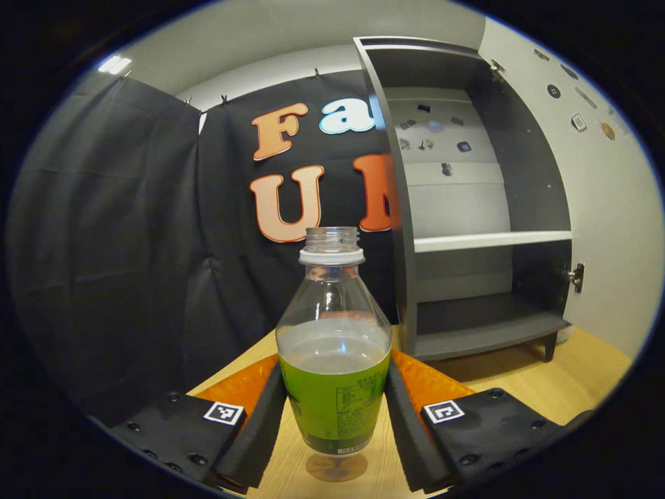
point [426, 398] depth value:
7.0 cm
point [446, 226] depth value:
56.3 cm
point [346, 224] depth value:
77.9 cm
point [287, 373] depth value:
9.9 cm
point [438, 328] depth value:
38.8 cm
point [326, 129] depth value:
80.1 cm
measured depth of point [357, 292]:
10.9 cm
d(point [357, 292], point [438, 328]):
37.9 cm
